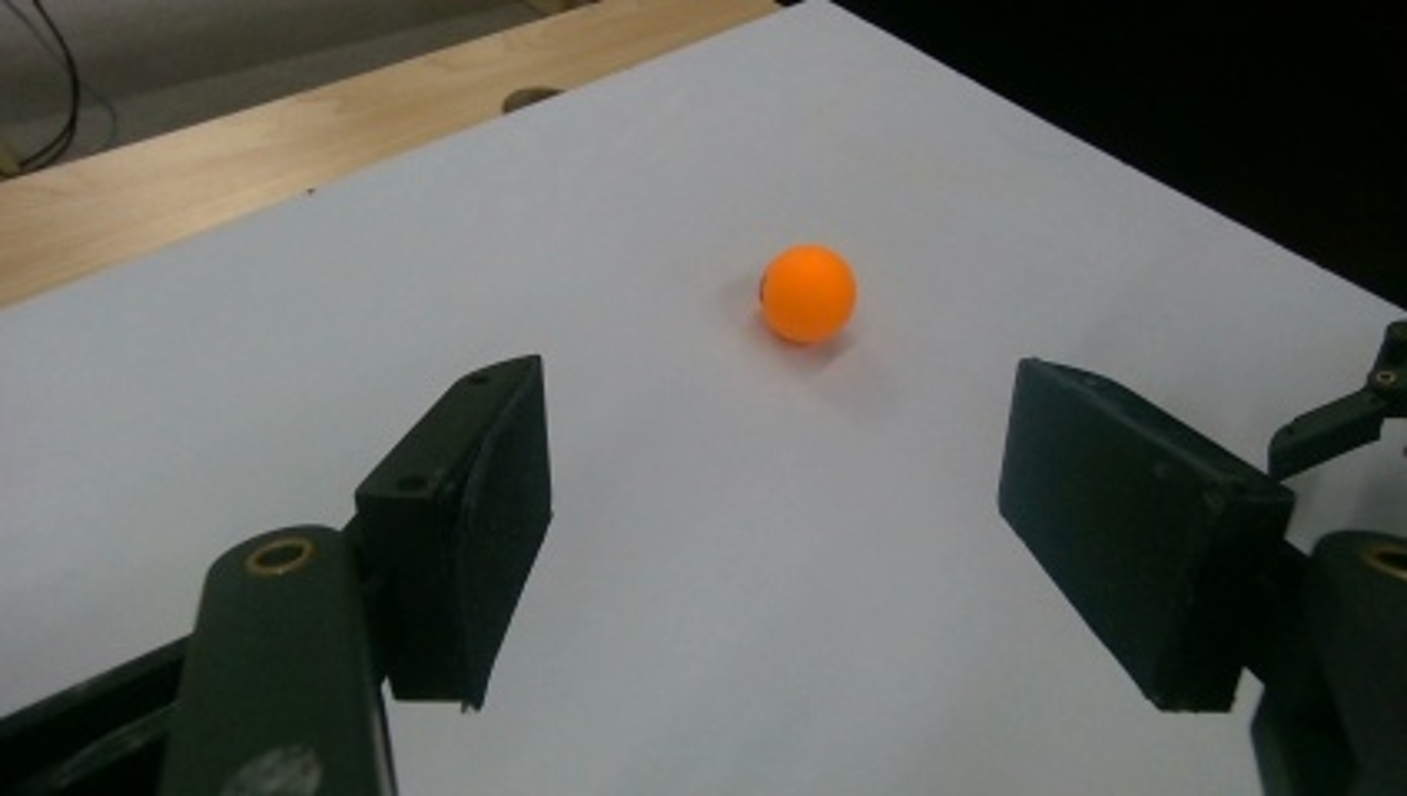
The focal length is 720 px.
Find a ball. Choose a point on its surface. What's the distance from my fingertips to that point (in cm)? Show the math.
Where the fingertips would meet: pixel (767, 411), depth ≈ 11.2 cm
Ball: pixel (808, 293), depth ≈ 28.8 cm
Ahead = object depth - fingertip depth = 28.8 - 11.2 = 17.6 cm
Right of the fingertips ≈ 3.2 cm
Down from the fingertips ≈ -4.4 cm
Total distance = √(ahead² + right² + down²) = √(17.6² + 3.2² + (-4.4)²) = 18.4 cm
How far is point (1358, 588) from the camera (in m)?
0.061
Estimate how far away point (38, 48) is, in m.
1.250
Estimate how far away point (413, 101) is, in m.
0.409
